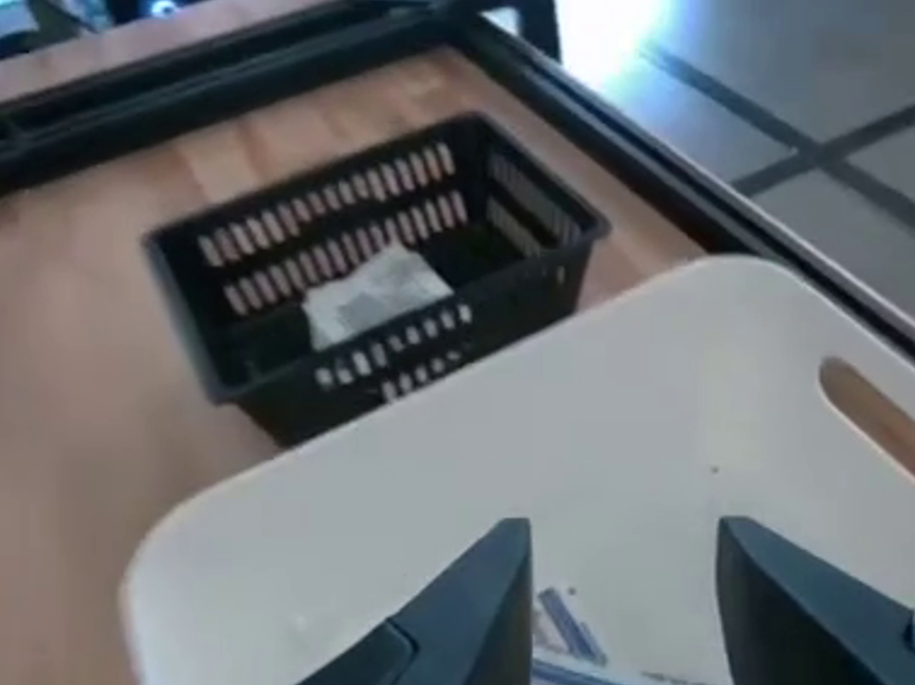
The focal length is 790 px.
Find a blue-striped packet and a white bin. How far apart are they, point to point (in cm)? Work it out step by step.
Blue-striped packet: pixel (562, 635), depth ≈ 24.5 cm
White bin: pixel (649, 422), depth ≈ 26.5 cm
Gap in the image plane ≈ 7.2 cm
Depth gap = 26.5 − 24.5 = 2.0 cm
Distance = √(gap in the image plane² + depth gap²) = √(7.2² + 2.0²) = 7.5 cm
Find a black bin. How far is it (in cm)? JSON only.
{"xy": [444, 190], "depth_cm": 36.6}
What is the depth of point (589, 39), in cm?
236.0
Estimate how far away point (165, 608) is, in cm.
18.2
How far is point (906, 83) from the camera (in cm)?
209.4
